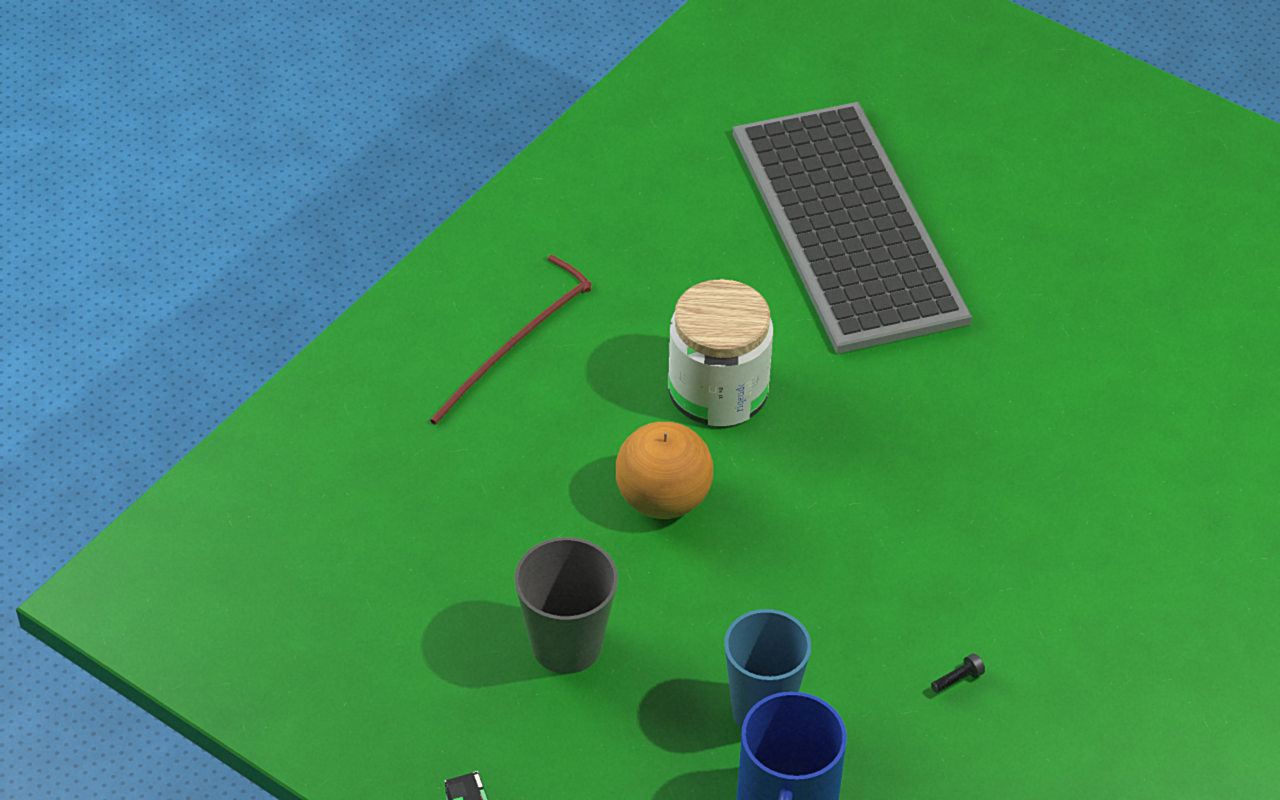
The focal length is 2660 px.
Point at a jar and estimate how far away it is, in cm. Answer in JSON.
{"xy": [720, 353], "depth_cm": 227.3}
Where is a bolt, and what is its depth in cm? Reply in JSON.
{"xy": [958, 674], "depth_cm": 215.8}
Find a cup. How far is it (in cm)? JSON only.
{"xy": [764, 658], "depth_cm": 213.4}
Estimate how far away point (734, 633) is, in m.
2.094
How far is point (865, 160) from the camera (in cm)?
255.3
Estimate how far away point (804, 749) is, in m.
2.091
